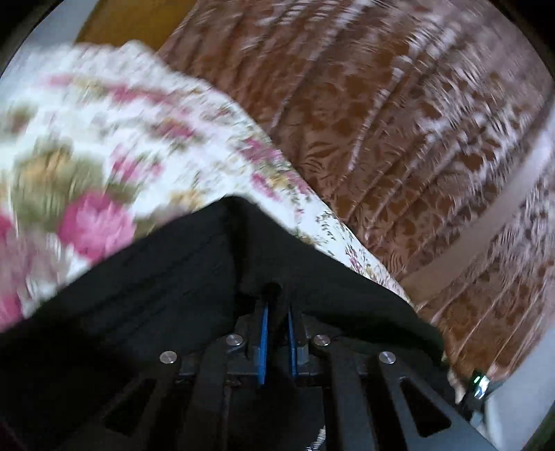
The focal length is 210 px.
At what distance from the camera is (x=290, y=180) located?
1.376 feet

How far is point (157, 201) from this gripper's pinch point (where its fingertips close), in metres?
0.127

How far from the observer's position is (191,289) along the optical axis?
12.5cm

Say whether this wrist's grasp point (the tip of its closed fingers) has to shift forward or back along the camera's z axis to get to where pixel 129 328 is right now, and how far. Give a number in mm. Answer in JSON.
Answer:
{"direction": "back", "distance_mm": 44}

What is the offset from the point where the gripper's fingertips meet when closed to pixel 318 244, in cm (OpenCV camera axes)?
(6.6, -3.0, 19.4)

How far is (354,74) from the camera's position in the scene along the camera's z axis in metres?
0.342

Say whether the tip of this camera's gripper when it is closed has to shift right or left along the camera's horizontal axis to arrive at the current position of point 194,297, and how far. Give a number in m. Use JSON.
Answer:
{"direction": "left", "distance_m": 0.051}

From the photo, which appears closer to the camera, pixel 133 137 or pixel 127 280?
pixel 127 280

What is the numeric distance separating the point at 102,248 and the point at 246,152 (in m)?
0.313

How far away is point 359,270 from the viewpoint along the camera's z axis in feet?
1.263

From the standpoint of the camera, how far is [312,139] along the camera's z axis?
469 millimetres

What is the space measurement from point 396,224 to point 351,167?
7.91 inches

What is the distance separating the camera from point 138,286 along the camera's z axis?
10.2 centimetres

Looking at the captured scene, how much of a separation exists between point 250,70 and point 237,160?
0.302 metres

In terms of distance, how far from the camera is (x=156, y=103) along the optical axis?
0.843 ft

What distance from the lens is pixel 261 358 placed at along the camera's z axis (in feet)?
0.231

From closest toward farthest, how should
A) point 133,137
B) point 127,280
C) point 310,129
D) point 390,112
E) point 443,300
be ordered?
point 127,280
point 133,137
point 390,112
point 310,129
point 443,300

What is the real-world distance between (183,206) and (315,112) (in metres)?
0.411

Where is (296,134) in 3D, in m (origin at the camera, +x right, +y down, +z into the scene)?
(0.053, -0.266, 0.482)

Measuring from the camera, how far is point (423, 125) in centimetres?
34.3

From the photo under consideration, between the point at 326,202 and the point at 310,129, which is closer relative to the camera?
the point at 310,129

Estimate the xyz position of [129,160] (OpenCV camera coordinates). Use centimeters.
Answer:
(-14.2, -7.9, 16.1)

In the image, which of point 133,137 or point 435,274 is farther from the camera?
point 435,274

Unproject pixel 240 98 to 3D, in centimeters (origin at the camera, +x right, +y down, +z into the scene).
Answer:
(-9.1, -36.7, 45.2)

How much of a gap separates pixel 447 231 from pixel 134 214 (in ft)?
2.190

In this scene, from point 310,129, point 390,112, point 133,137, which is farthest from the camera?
point 310,129

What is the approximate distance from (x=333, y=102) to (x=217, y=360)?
51.2 cm
